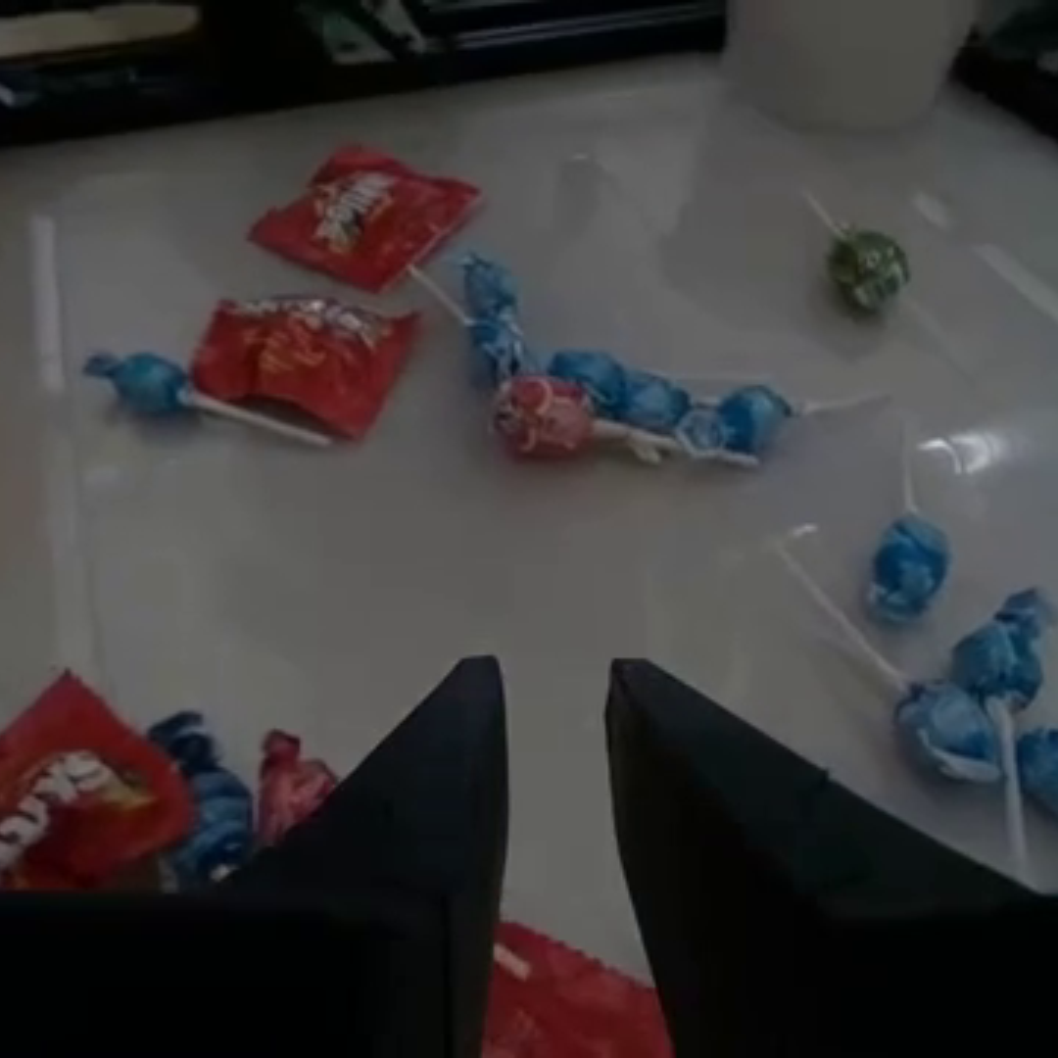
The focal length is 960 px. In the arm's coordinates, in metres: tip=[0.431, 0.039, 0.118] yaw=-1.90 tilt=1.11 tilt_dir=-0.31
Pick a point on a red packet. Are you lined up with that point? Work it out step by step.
Red packet: at (69, 797)
Spot straight below the gripper: (547, 1008)
Error right in the image ≈ -0.103 m
Error up in the image ≈ 0.038 m
Image right, in the arm's axes = (cos(yaw), sin(yaw)) = (cos(-1.90), sin(-1.90)) = (-0.323, -0.946)
Image up, in the arm's axes = (-sin(yaw), cos(yaw)) = (0.946, -0.323)
Move = error right × image right + error up × image up = -0.103 × (-0.323, -0.946) + 0.038 × (0.946, -0.323) = (0.069, 0.085) m
New position = tip + move = (0.431, 0.039) + (0.069, 0.085) = (0.500, 0.124) m
Length of the move = √(0.069² + 0.085²) = 0.109 m
Lined up (within 0.02 m)? 0.109 ≥ 0.02, so no
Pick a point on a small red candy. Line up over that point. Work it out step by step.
Small red candy: at (539, 409)
Spot straight below the gripper: (547, 1008)
Error right in the image ≈ 0.006 m
Error up in the image ≈ 0.174 m
Image right, in the arm's axes = (cos(yaw), sin(yaw)) = (cos(-1.90), sin(-1.90)) = (-0.323, -0.946)
Image up, in the arm's axes = (-sin(yaw), cos(yaw)) = (0.946, -0.323)
Move = error right × image right + error up × image up = 0.006 × (-0.323, -0.946) + 0.174 × (0.946, -0.323) = (0.163, -0.062) m
New position = tip + move = (0.431, 0.039) + (0.163, -0.062) = (0.594, -0.023) m
Length of the move = √(0.163² + (-0.062)²) = 0.174 m
Lined up already (within 0.02 m)? 0.174 ≥ 0.02, so no
